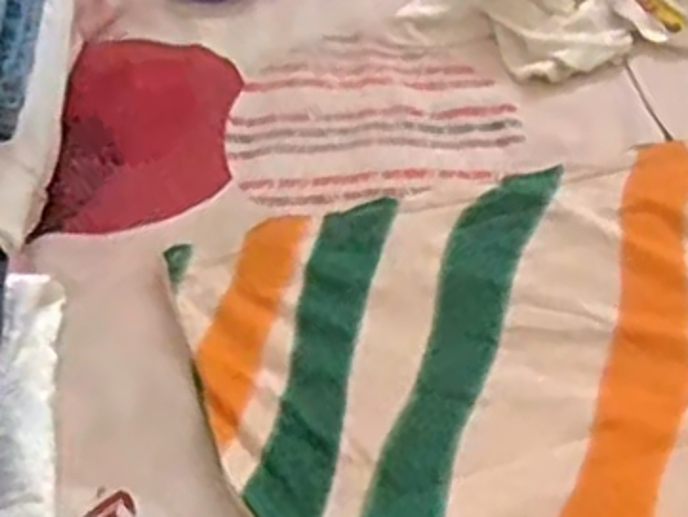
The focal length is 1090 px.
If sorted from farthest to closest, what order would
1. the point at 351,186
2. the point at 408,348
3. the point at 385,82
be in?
1. the point at 385,82
2. the point at 351,186
3. the point at 408,348

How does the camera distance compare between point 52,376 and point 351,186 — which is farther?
point 351,186

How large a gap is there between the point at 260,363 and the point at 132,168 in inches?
8.50

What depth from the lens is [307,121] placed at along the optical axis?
866 millimetres

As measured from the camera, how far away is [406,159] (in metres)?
0.83

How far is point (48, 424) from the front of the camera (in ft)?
2.24

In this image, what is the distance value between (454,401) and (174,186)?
27.7 centimetres

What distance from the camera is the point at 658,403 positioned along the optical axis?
2.136 ft

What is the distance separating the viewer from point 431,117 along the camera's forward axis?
2.824 ft

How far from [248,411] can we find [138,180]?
0.767 ft

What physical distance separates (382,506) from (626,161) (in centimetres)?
33.0

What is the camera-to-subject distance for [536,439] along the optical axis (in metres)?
0.65

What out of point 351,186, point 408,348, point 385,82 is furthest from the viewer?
point 385,82

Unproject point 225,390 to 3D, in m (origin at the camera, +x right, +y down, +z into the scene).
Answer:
(-0.071, 0.081, 0.692)

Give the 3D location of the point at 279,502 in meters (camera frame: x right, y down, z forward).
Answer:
(-0.036, 0.139, 0.632)

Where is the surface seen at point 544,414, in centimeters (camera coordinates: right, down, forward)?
(12.3, 9.6, 66.2)

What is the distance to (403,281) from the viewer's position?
0.73 meters

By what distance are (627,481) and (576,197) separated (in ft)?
0.78

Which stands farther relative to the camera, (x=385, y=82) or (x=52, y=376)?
(x=385, y=82)

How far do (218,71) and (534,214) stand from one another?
28.9 centimetres

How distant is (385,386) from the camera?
0.69m

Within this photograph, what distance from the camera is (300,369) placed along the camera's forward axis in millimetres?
700

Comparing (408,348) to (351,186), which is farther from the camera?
(351,186)
